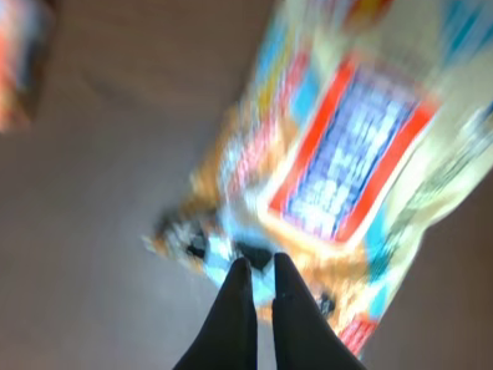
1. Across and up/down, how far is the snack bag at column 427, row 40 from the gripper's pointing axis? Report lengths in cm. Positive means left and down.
[-8.2, -3.7]
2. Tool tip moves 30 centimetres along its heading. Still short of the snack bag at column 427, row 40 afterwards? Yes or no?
No.
